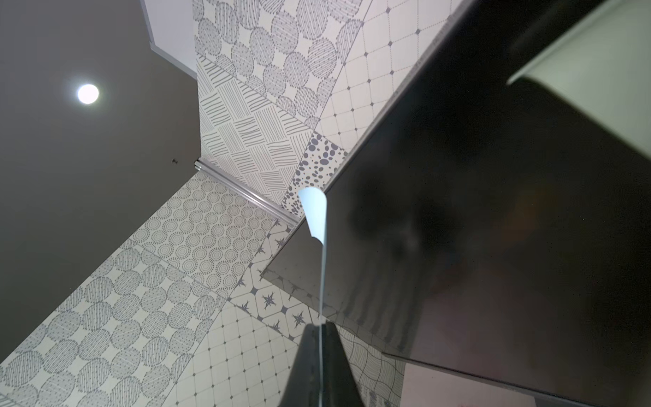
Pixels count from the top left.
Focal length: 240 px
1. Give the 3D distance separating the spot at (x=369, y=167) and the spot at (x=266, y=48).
about 474 mm
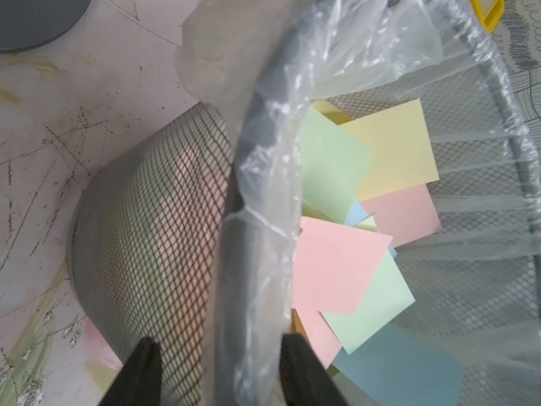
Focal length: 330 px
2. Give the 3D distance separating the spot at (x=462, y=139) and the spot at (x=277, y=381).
about 193 mm
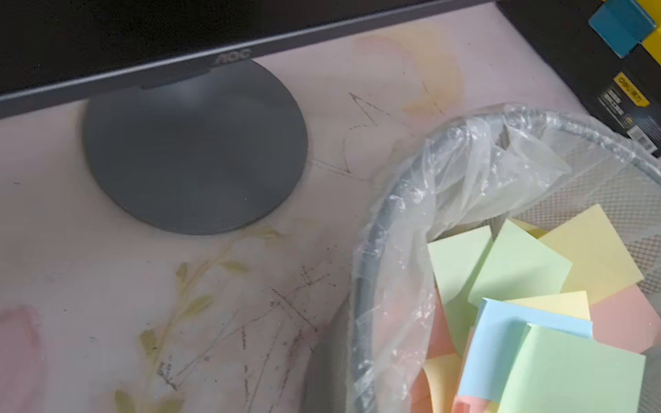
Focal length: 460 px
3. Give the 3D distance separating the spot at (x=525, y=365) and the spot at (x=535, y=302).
about 34 mm
